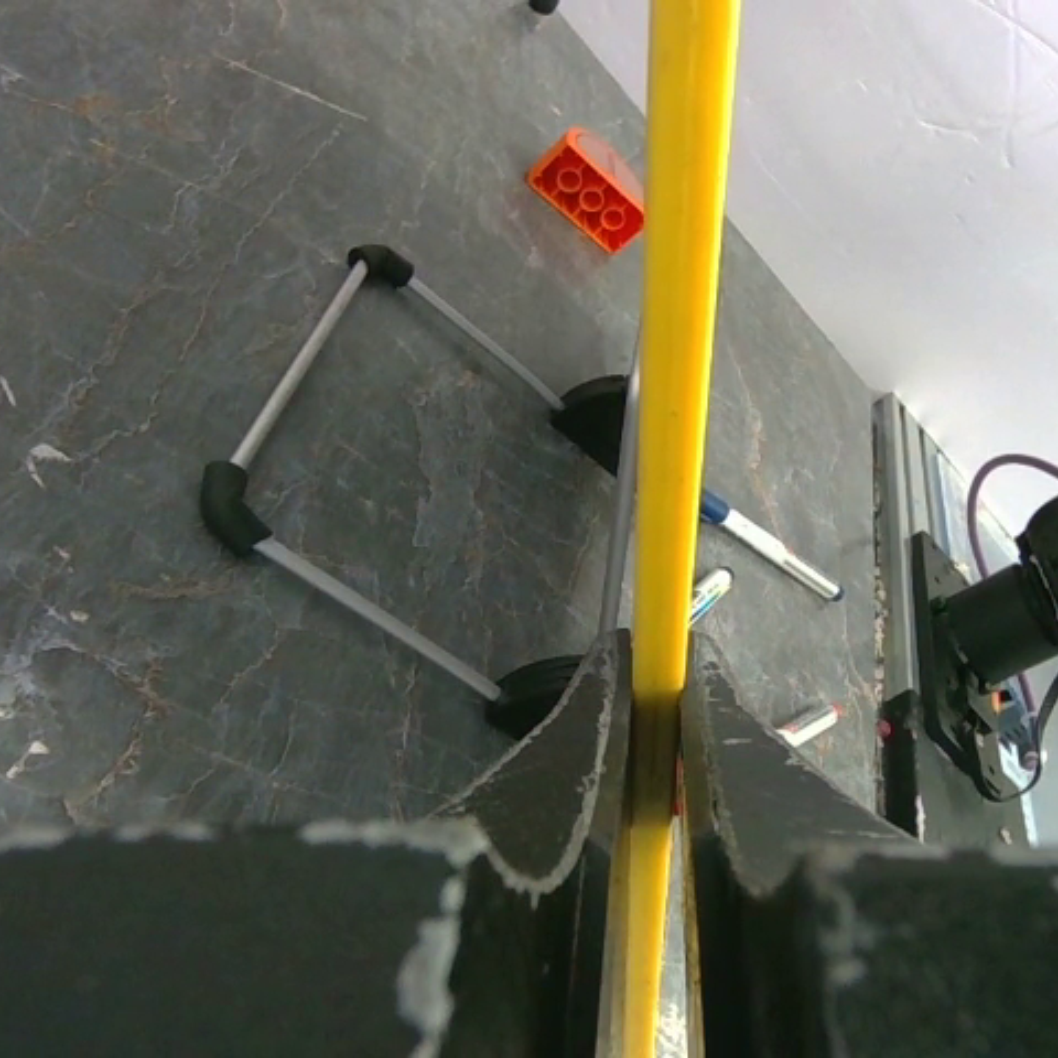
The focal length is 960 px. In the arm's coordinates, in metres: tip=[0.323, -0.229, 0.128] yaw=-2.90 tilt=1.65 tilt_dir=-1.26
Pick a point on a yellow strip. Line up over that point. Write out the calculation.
Yellow strip: pixel (699, 170)
Spot straight below the gripper: (282, 898)
Error right in the image ~ -0.055 m, ignoring height (the point only appears right of the landing spot because of the viewpoint)
Error up in the image ~ -0.019 m, ignoring height (the point only appears above the landing spot because of the viewpoint)
Image right, in the arm's axes = (cos(yaw), sin(yaw)) = (cos(-2.90), sin(-2.90)) = (-0.971, -0.239)
Image up, in the arm's axes = (-sin(yaw), cos(yaw)) = (0.239, -0.971)
Move = error right * image right + error up * image up = -0.055 * (-0.971, -0.239) + (-0.019) * (0.239, -0.971) = (0.049, 0.032) m
New position = tip + move = (0.323, -0.229) + (0.049, 0.032) = (0.372, -0.197) m
Length of the move = sqrt(0.049**2 + 0.032**2) = 0.059 m
Lined up before the move (within 0.02 m)? 0.059 >= 0.02, so no
